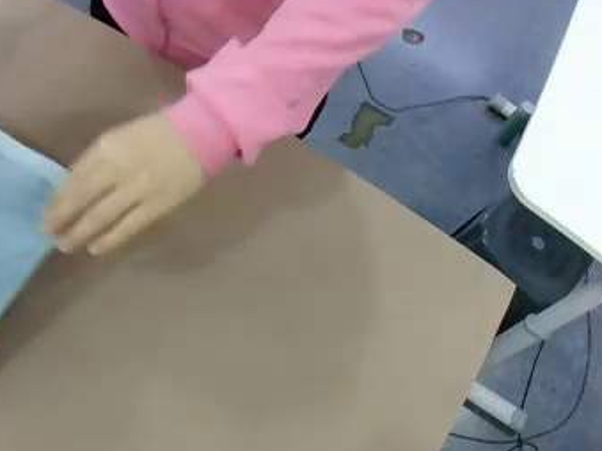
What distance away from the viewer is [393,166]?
1967 mm

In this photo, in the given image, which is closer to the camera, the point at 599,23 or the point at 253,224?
the point at 253,224

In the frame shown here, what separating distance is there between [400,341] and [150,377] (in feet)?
0.957

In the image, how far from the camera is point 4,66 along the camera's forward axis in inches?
31.17

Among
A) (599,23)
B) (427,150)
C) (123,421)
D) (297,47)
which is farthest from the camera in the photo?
(427,150)

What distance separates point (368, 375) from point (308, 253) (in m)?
0.161

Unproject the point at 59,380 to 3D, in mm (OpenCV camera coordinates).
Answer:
(-254, 161, 631)

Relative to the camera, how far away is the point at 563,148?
3.152 ft

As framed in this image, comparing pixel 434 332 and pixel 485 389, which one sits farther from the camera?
pixel 485 389

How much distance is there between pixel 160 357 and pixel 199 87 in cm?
29.4

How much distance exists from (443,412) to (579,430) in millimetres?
1247

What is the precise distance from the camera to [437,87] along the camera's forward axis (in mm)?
2163

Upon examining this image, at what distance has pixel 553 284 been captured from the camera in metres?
1.395

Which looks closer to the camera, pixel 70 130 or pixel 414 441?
pixel 414 441

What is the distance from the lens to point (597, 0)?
1187 millimetres

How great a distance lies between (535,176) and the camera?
91.7 centimetres

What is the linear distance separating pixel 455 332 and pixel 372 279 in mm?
122

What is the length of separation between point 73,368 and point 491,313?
0.508 m

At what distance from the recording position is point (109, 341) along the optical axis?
2.174ft

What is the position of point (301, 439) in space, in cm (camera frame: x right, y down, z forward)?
(0.2, 22.8, 66.4)

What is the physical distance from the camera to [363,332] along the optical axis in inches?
28.98

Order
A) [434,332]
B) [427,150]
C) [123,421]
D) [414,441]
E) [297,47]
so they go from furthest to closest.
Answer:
[427,150]
[434,332]
[414,441]
[123,421]
[297,47]

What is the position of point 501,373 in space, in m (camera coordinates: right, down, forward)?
(0.575, 0.407, 1.738)
